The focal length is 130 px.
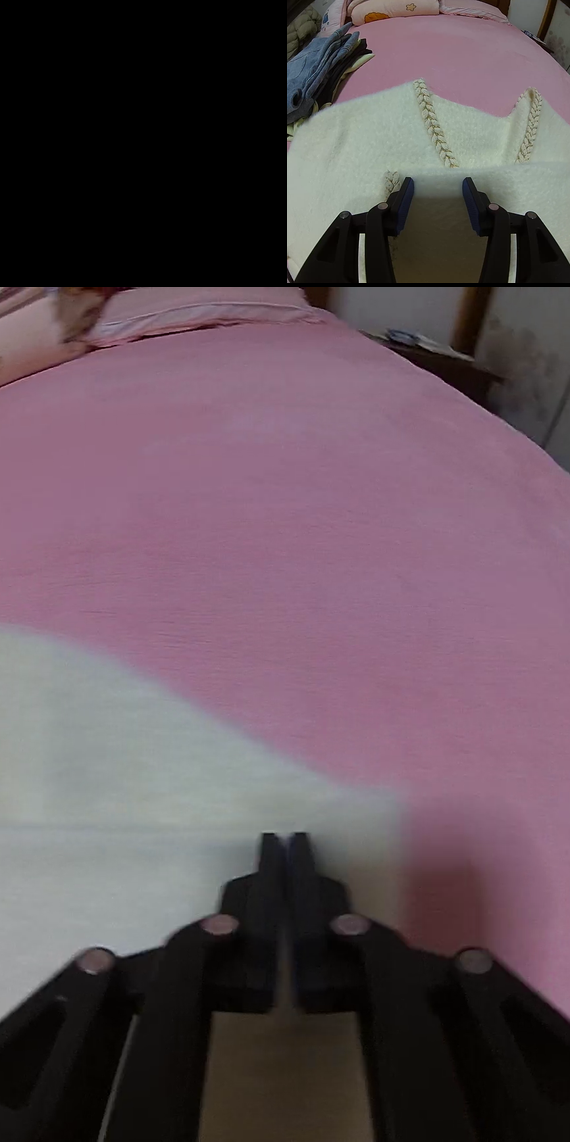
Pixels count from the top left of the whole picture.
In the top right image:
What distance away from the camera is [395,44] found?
286mm

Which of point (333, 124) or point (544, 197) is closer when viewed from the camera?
point (544, 197)

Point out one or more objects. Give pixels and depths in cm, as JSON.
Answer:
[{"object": "cardigan", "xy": [349, 141], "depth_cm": 13.3}]

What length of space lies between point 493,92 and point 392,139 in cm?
16.3

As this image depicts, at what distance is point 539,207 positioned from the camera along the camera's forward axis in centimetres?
9.1

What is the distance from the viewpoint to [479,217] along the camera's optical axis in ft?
0.215

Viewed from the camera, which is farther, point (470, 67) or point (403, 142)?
point (470, 67)

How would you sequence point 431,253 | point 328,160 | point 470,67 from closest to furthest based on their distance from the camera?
point 431,253, point 328,160, point 470,67

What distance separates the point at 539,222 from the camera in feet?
0.155

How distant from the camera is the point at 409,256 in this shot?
8.3 cm

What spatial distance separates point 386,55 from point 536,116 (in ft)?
1.028

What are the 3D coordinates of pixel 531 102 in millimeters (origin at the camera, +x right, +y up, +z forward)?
(140, 56, 138)

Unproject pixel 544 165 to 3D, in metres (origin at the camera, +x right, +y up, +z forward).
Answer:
(0.133, -0.025, 0.109)

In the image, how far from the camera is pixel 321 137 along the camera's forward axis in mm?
134

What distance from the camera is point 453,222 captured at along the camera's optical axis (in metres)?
0.097

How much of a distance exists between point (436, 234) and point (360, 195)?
77 millimetres

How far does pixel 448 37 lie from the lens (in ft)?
1.036

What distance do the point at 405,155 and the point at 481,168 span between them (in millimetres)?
73
